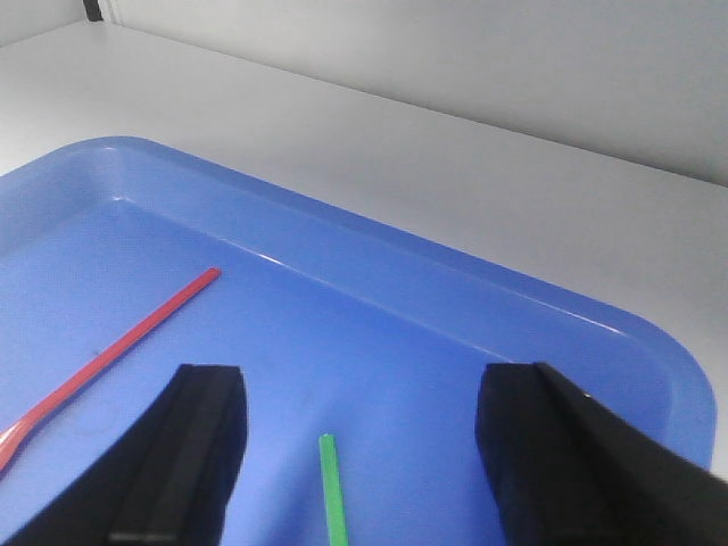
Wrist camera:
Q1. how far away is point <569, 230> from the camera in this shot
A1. 0.313 metres

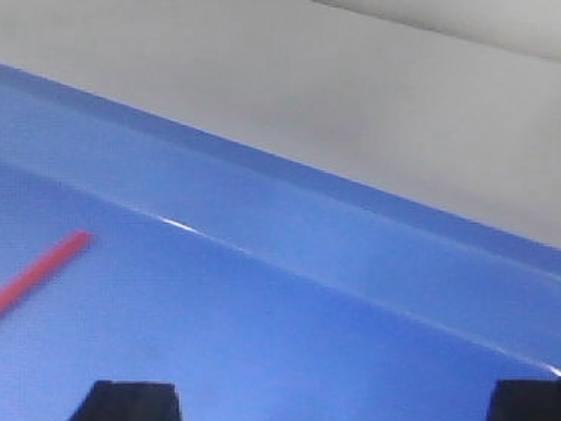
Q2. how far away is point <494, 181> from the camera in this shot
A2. 0.303 metres

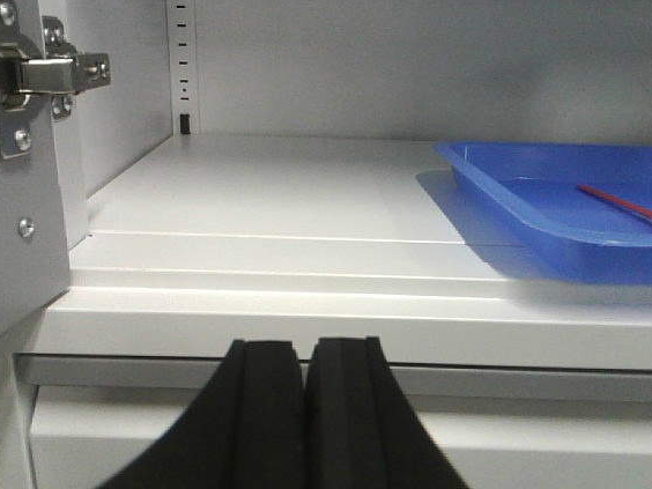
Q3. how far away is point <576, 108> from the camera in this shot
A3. 0.676 metres

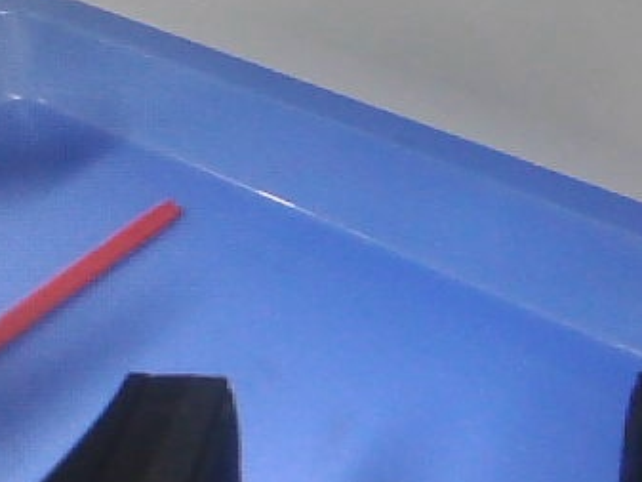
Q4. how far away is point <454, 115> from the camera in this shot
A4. 0.322 metres

